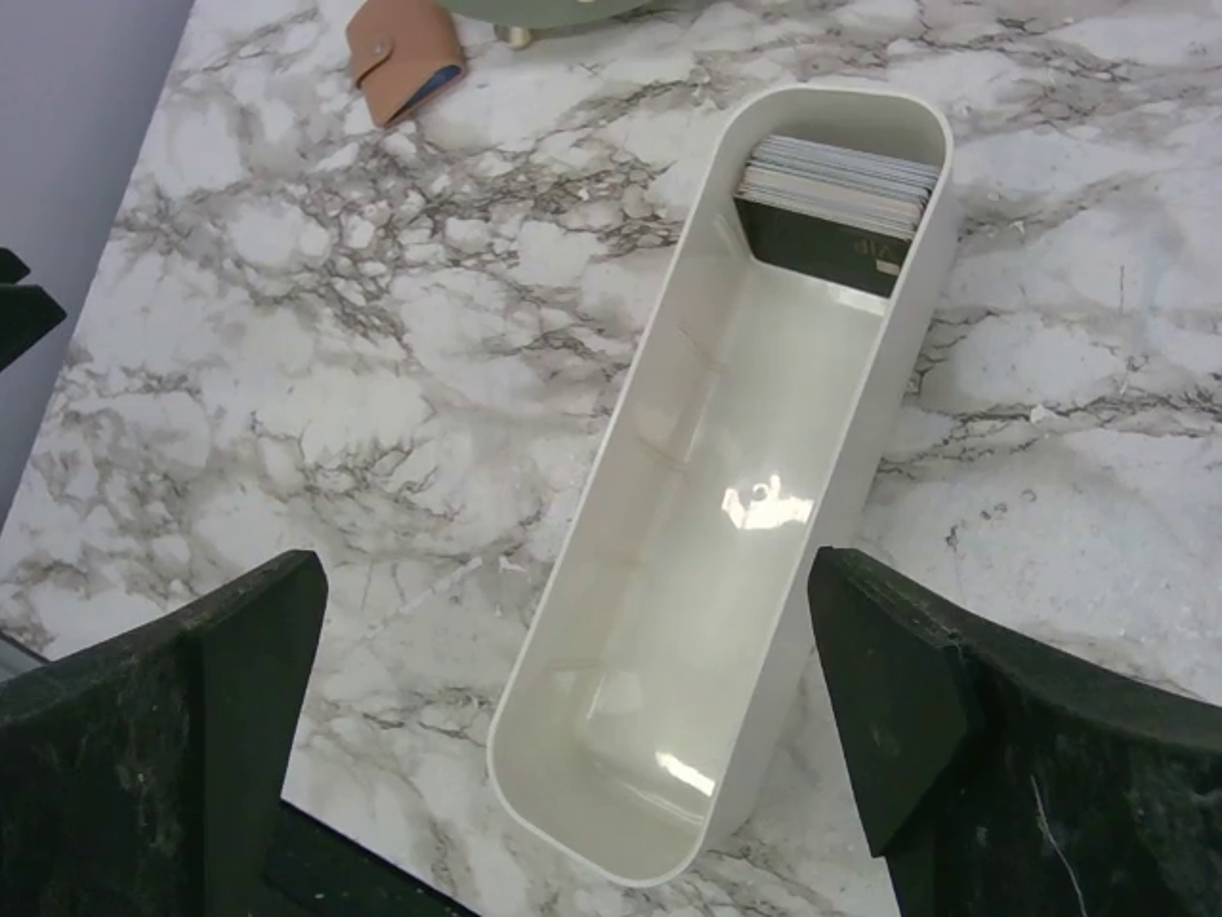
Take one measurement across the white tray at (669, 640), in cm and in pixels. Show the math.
Physical span ≈ 33.9 cm
Edge pixels: (585, 861), (884, 92)
Span in the image = sqrt((884 - 585)^2 + (861 - 92)^2) = 825 px
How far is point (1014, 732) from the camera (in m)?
0.079
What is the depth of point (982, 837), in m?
0.086
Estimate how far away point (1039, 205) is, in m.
0.381
